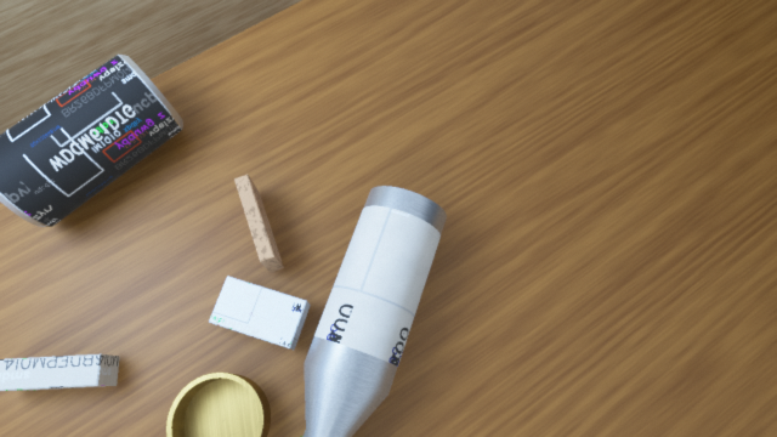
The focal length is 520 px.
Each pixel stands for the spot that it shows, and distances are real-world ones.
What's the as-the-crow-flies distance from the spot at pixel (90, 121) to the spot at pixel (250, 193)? 0.11 m
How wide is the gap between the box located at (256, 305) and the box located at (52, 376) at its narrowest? 0.07 m
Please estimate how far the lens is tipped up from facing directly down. 18°
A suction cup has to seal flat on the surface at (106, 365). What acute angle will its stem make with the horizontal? 1°
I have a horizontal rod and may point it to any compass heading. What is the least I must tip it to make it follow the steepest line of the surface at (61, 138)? 22°
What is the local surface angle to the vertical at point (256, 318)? 90°
